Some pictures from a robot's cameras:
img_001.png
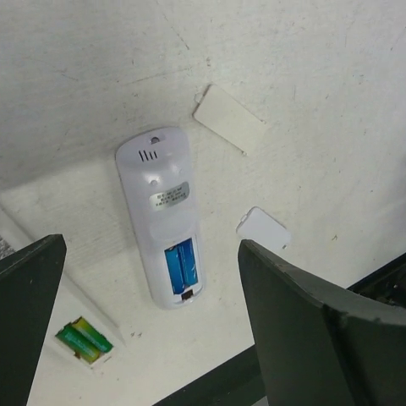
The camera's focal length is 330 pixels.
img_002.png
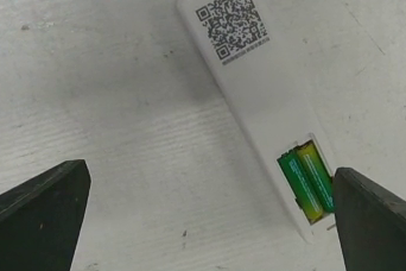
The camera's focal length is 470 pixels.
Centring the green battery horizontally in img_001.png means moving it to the right.
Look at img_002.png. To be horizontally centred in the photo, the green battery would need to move left.
